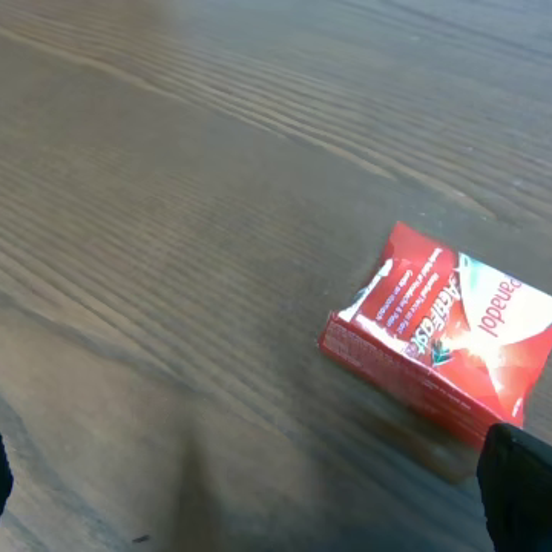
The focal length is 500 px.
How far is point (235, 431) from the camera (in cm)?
21.2
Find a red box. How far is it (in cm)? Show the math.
Location: (445, 335)
Edge pixels: (358, 295), (534, 382)
Size in pixels = √((534 - 358)² + (382 - 295)²) = 196 px
Actual size ≈ 7.5 cm
Distance from the camera = focal length × actual size / size in pixels = 500 × 7.5 / 196 = 19.1 cm
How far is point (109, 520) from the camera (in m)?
0.19
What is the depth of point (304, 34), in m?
0.42
